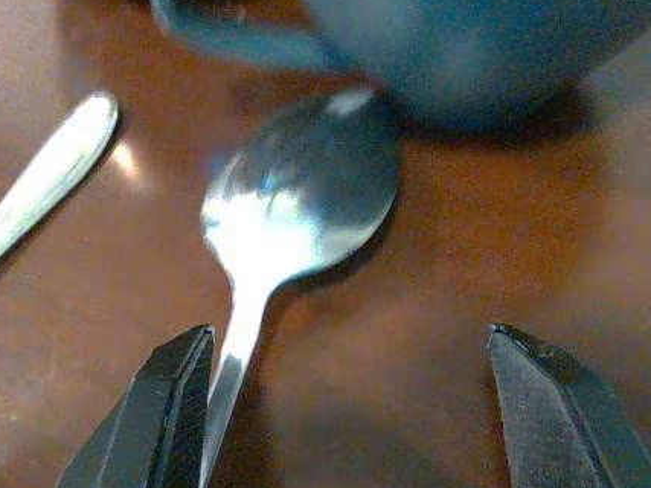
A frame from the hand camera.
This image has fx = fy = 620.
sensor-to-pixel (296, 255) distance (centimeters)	12.2
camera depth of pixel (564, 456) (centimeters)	8.1
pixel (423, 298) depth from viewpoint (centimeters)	12.7
